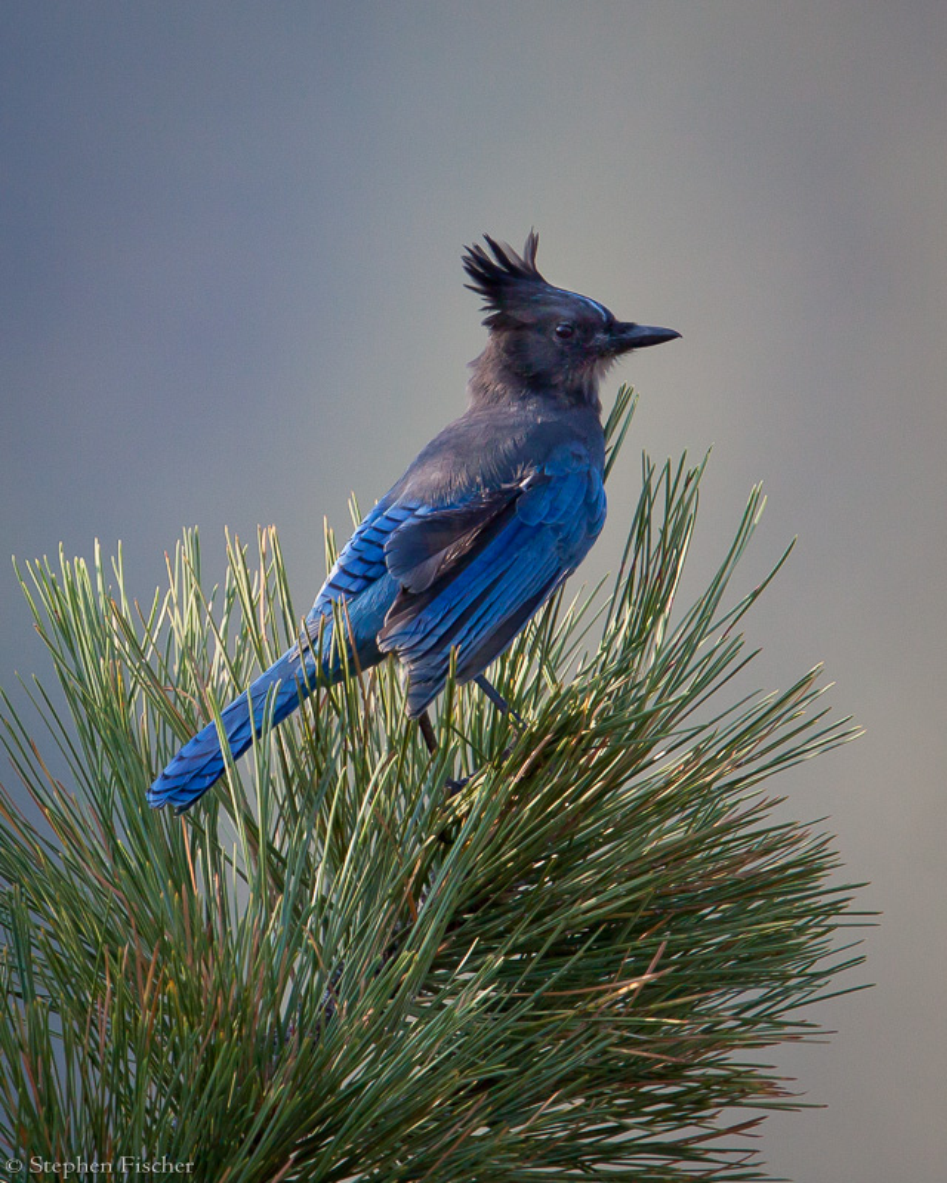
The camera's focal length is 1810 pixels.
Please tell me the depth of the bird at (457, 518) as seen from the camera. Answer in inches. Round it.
29in or so.

